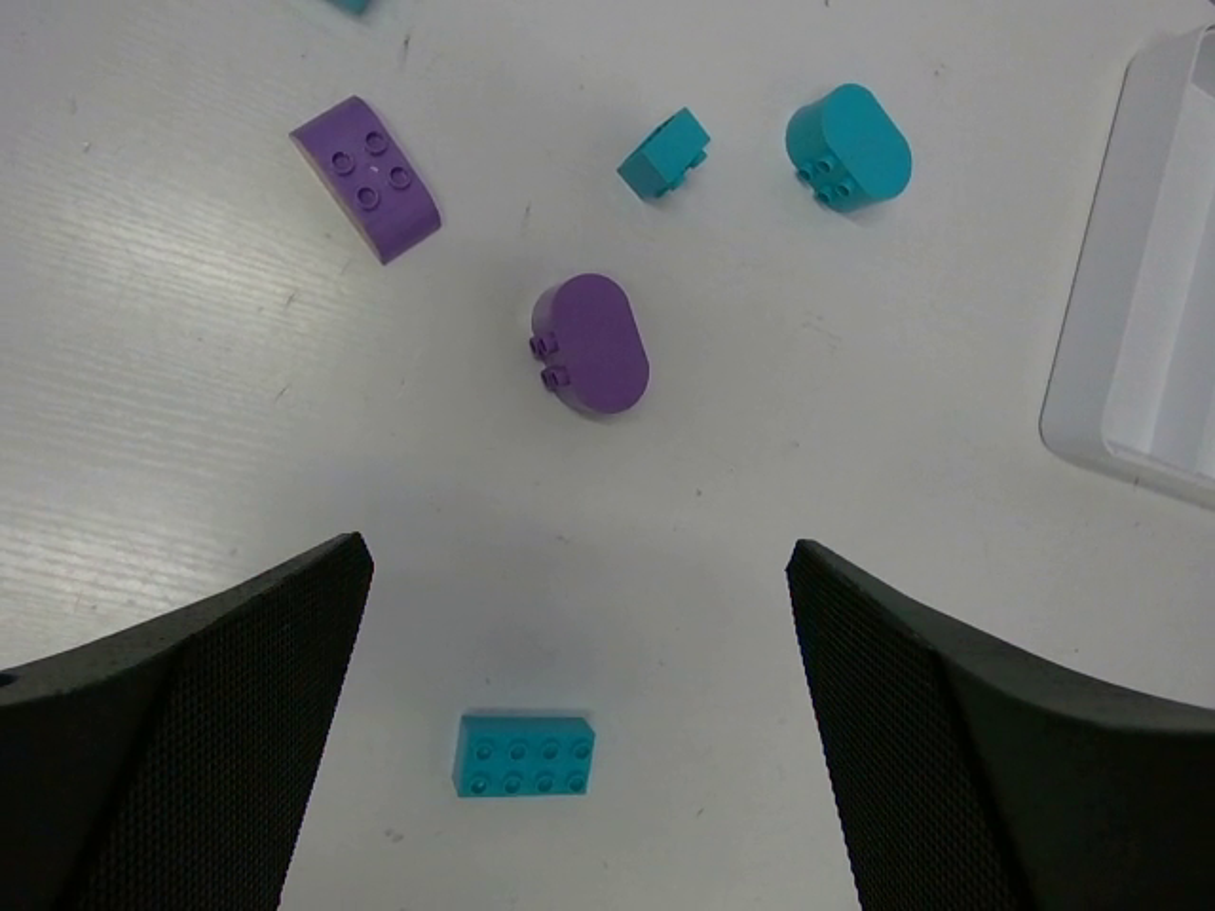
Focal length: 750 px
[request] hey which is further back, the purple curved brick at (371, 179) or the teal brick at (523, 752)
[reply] teal brick
